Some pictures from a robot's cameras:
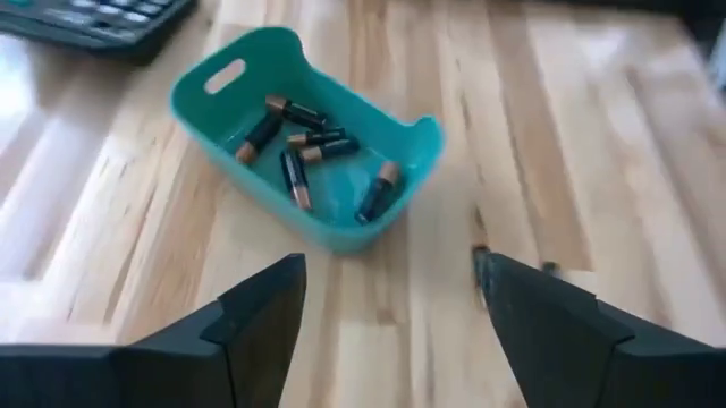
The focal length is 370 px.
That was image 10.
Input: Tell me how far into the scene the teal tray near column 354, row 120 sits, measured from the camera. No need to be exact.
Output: That's 267 mm.
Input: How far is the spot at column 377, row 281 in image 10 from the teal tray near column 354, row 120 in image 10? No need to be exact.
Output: ~116 mm
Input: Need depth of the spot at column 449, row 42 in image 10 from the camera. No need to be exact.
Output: Looks like 341 mm.
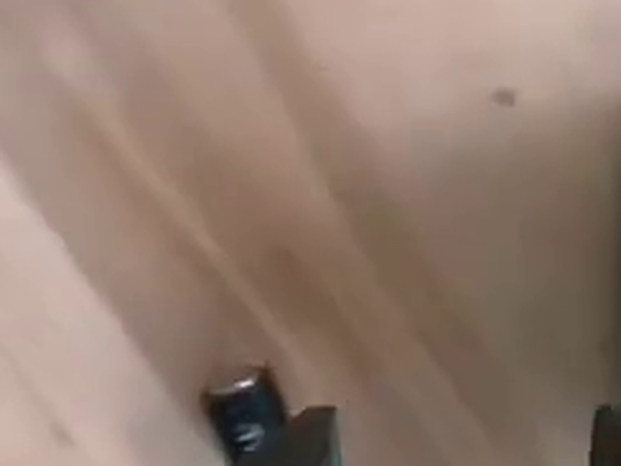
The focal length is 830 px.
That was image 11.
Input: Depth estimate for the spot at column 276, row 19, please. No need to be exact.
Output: About 149 mm from the camera.
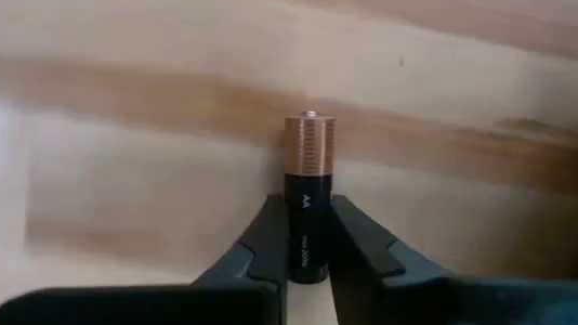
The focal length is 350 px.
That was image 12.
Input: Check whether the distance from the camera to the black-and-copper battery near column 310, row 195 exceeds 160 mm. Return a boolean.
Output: False
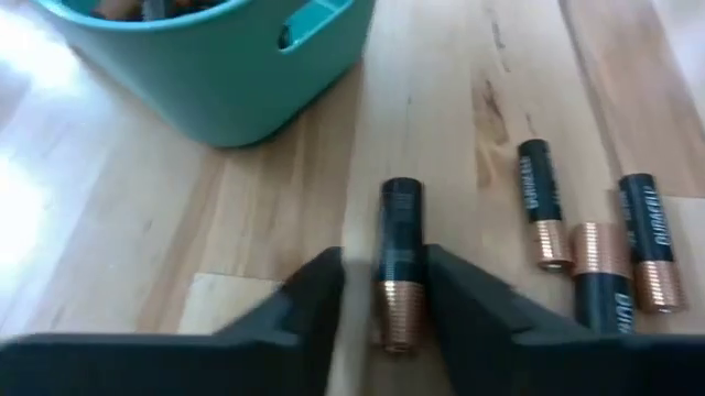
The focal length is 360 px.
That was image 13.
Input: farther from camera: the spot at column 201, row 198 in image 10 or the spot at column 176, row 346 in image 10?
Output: The spot at column 201, row 198 in image 10 is the more distant one.
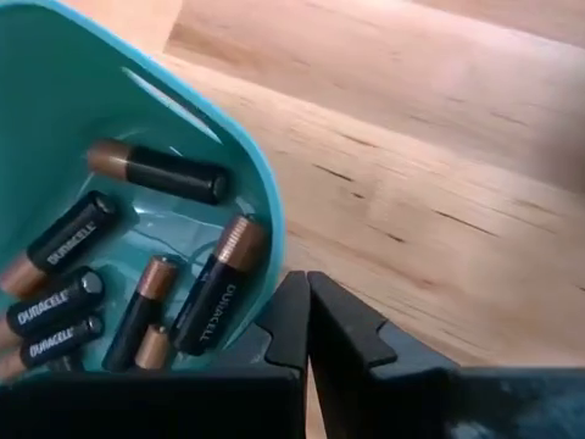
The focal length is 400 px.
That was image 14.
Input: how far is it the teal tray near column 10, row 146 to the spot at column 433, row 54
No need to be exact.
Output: My estimate is 151 mm.
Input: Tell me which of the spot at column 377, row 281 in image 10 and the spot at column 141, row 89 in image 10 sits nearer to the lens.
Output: The spot at column 377, row 281 in image 10 sits closer.
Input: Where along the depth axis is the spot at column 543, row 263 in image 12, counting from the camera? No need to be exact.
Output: Around 130 mm.
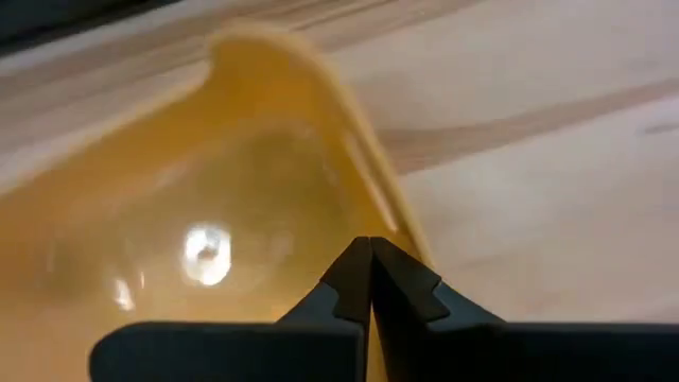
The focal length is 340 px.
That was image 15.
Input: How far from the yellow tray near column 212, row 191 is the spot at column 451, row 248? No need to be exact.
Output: My estimate is 102 mm.
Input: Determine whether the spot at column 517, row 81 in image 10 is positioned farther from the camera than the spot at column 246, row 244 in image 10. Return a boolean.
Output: True
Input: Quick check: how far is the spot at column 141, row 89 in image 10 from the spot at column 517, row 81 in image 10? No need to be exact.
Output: That's roughly 314 mm.
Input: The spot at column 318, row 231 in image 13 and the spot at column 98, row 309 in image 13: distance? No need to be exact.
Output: Straight line: 55 mm.
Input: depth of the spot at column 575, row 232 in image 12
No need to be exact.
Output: Somewhere near 129 mm.
